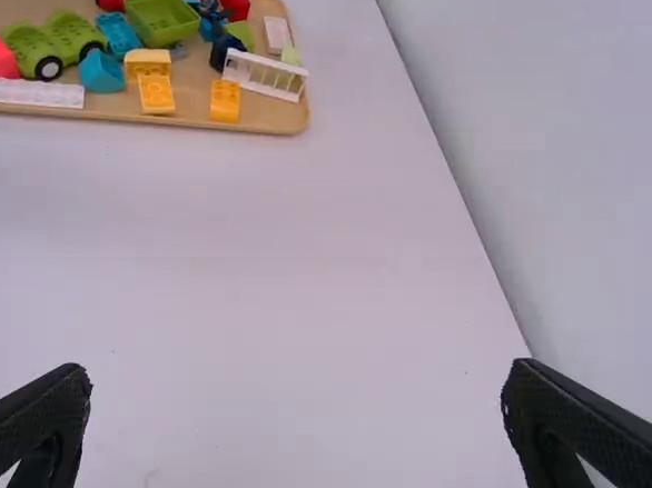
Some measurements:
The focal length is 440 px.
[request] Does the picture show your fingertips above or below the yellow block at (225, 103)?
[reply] The fingertips appear below the yellow block at (225, 103) in the picture.
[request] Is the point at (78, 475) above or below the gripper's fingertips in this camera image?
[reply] In the camera image, the point at (78, 475) is below the gripper's fingertips.
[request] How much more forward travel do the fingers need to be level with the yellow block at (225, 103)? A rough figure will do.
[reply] Approximately 16 in.
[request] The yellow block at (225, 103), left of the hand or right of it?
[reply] Confirmed: left.
